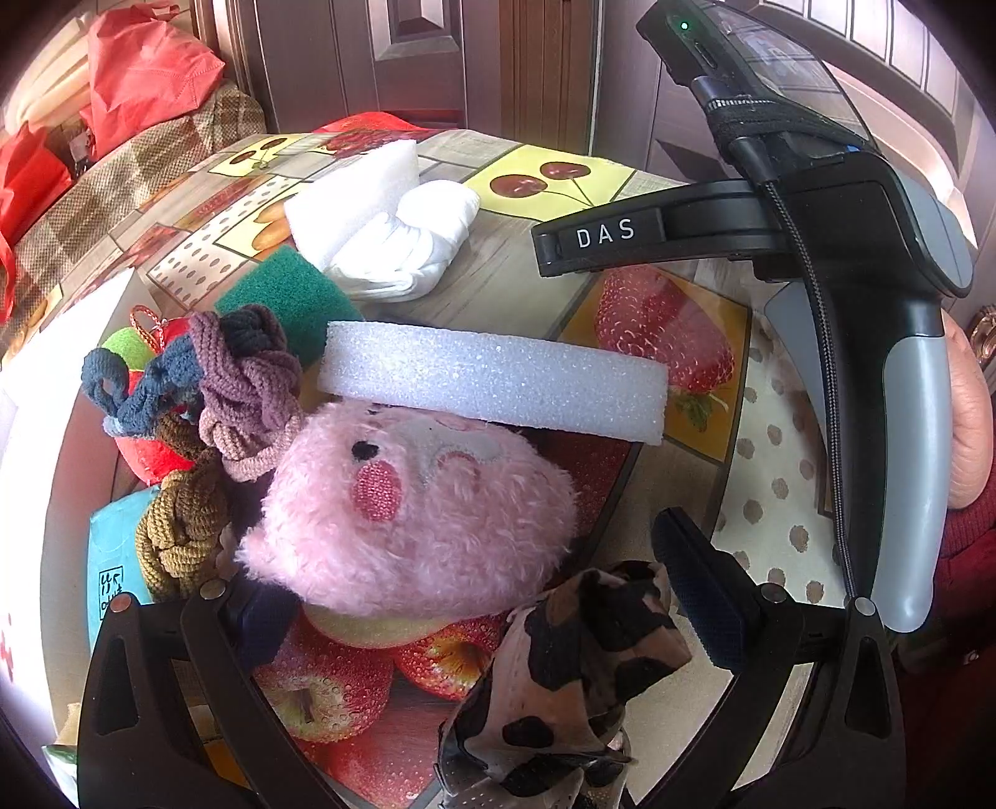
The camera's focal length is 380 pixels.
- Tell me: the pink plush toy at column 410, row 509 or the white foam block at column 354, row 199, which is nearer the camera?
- the pink plush toy
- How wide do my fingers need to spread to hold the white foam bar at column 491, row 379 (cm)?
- 2.2 cm
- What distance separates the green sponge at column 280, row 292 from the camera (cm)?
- 12.7 cm
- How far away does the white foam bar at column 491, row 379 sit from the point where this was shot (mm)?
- 97 mm
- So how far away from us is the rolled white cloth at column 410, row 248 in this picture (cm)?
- 14.8 cm
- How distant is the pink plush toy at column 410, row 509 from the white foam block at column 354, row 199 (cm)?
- 16.3 cm
